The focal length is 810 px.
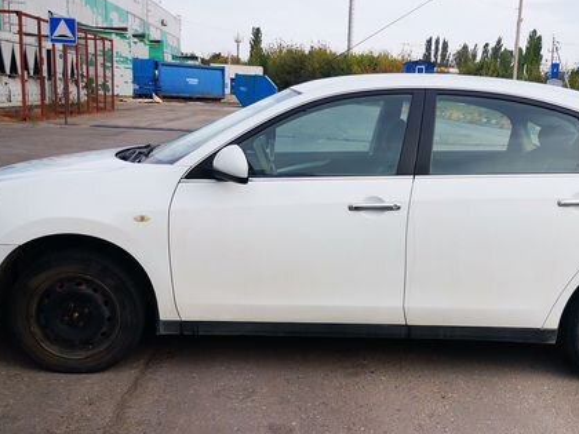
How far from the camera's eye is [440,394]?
444 cm

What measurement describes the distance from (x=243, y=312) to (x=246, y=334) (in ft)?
0.52

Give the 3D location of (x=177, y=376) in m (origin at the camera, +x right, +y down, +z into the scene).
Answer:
(-0.64, 0.92, 4.66)

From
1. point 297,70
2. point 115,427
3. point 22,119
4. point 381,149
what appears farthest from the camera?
point 297,70

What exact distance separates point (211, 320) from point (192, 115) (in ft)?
112

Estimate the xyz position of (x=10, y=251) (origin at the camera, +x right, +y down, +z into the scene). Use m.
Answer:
(-1.52, 0.19, 4.56)

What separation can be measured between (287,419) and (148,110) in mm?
37287

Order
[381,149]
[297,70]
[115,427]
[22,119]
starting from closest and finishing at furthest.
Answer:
[115,427] < [381,149] < [22,119] < [297,70]

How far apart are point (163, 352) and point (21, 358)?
82 centimetres

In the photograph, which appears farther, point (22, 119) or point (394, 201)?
point (22, 119)

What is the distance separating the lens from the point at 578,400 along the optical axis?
4.40m

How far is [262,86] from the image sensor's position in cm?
2798

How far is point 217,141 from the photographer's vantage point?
4621 millimetres

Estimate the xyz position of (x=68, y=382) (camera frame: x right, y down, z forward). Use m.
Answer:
(-1.23, 0.92, 4.57)

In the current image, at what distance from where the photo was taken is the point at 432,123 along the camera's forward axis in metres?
4.66

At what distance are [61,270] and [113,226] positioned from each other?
40cm

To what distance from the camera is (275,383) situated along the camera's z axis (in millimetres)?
4550

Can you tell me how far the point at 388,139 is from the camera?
4.69m

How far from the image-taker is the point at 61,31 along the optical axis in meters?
24.7

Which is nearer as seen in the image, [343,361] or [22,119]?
[343,361]

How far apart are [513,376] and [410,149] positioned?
59.3 inches

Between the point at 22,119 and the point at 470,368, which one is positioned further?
the point at 22,119

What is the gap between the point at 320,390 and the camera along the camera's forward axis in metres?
4.46
